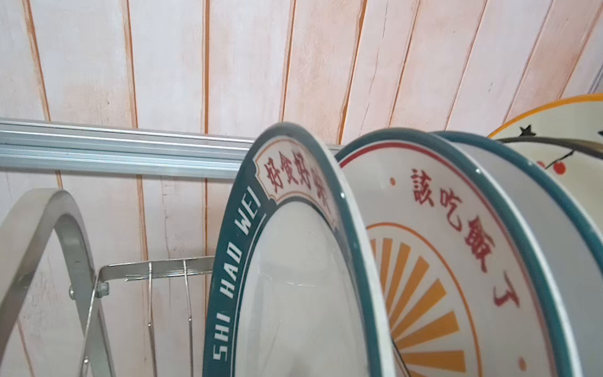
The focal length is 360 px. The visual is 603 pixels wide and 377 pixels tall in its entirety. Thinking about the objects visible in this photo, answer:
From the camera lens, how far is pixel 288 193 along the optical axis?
0.17m

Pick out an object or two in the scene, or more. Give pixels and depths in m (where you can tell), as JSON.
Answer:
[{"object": "dark-green lettered plate", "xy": [297, 306]}, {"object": "sunburst plate", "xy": [427, 306], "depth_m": 0.151}]

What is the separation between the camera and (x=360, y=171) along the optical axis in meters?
0.19

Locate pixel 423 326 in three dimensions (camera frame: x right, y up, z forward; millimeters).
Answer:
(52, -56, 151)

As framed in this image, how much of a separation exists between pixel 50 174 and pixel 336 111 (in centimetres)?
28.7

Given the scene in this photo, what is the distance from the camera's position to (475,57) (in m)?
0.39

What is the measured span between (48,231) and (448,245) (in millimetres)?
163

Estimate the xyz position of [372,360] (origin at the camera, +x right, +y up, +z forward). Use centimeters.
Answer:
(1.4, -3.3, 7.0)

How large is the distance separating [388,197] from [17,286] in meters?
0.15

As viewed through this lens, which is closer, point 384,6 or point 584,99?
point 584,99

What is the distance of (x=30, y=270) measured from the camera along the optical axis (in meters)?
0.12

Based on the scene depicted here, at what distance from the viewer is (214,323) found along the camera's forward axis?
9.06 inches

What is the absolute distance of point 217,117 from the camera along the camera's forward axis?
36.5cm

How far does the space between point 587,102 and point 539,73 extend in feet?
0.77

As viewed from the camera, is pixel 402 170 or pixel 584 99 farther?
pixel 584 99

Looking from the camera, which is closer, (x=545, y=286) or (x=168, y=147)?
(x=545, y=286)

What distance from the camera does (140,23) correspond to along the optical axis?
324 millimetres

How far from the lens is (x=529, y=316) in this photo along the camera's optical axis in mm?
99
